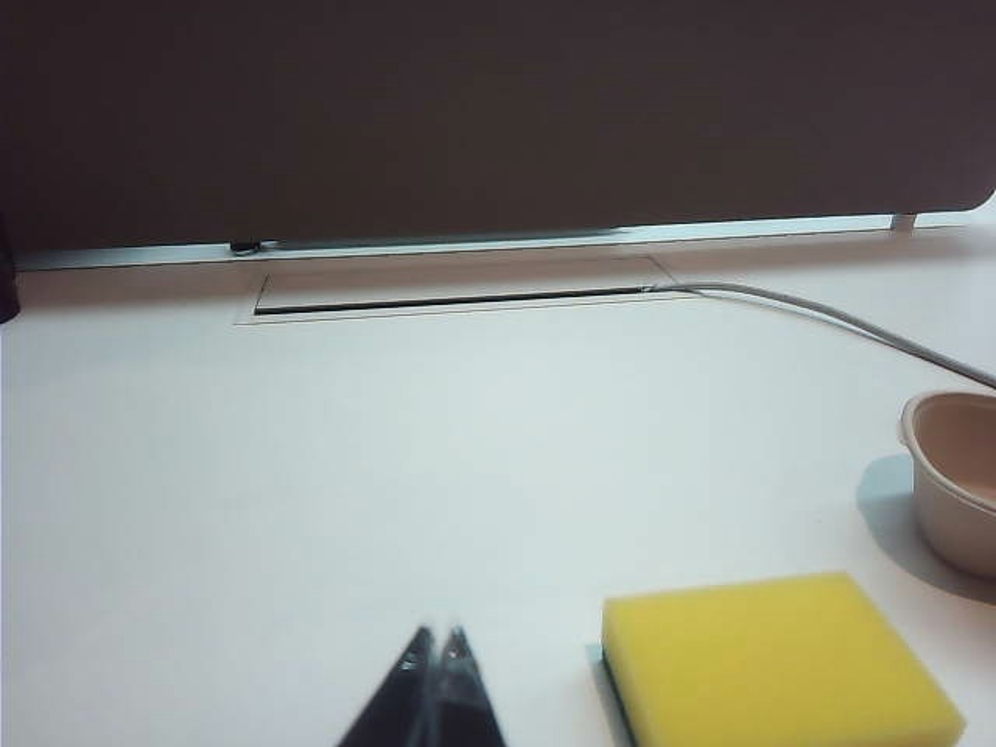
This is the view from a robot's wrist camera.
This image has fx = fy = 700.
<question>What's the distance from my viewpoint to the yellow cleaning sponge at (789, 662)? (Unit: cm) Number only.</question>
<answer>25</answer>
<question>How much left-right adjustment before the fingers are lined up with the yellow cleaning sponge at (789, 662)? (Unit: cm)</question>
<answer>10 right</answer>
